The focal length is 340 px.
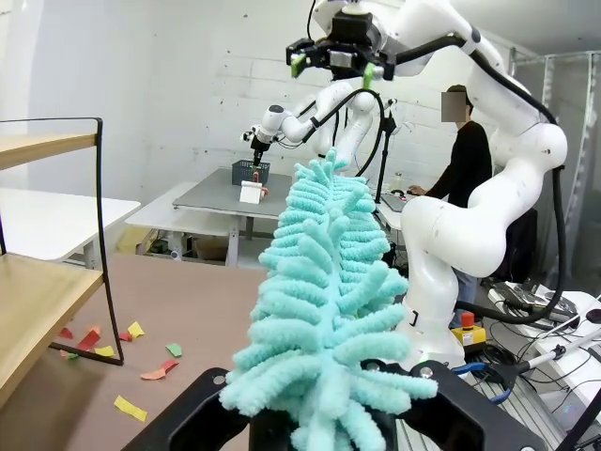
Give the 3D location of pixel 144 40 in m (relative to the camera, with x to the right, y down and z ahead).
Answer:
(-1.344, -1.613, 2.353)

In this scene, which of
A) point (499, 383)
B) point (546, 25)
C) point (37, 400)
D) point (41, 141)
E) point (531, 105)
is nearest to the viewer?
point (41, 141)

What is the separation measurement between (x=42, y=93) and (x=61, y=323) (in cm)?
169.3

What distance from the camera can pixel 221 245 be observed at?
244.1cm

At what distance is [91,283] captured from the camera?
1.194 ft

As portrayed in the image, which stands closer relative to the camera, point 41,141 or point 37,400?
point 41,141

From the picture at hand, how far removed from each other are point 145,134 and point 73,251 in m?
2.399

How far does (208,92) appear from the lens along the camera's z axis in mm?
2894

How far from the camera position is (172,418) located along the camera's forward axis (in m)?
0.081

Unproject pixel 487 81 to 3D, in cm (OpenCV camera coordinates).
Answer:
(35.6, -28.7, 54.1)

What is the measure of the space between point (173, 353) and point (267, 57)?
294.0 centimetres

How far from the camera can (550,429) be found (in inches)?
20.36

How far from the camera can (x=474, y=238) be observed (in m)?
0.546

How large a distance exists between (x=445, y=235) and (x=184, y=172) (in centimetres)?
294.1

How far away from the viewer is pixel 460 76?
111.98 inches

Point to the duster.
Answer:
(324, 282)

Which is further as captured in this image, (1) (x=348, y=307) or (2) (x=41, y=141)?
(2) (x=41, y=141)

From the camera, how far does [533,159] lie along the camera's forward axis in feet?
1.841
